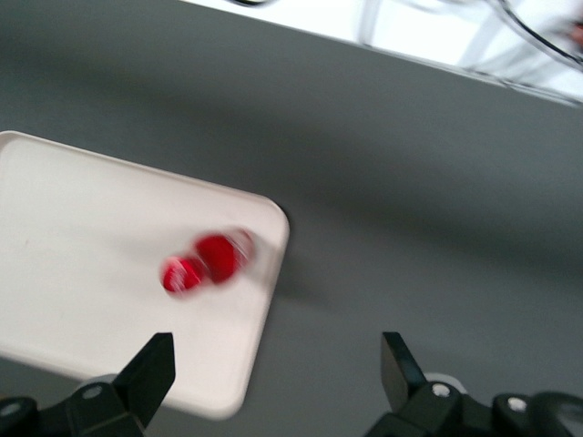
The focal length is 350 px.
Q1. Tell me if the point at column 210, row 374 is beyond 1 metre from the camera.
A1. no

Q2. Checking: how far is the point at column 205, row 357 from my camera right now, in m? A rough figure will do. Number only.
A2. 0.43

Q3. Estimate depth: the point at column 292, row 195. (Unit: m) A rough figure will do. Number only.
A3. 0.42

